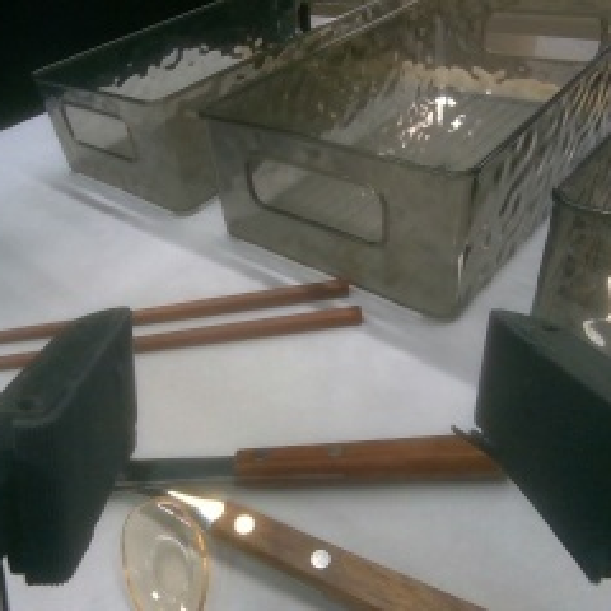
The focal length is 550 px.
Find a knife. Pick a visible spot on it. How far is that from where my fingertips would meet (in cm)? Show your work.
Where the fingertips would meet: pixel (299, 348), depth ≈ 11.2 cm
Knife: pixel (357, 581), depth ≈ 16.3 cm
Ahead = object depth − fingertip depth = 16.3 − 11.2 = 5.1 cm
Right of the fingertips ≈ 2.1 cm
Down from the fingertips ≈ 7.3 cm
Distance = √(ahead² + right² + down²) = √(5.1² + 2.1² + 7.3²) = 9.1 cm
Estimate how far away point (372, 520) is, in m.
0.189
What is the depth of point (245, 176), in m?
0.290
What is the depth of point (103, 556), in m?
0.193
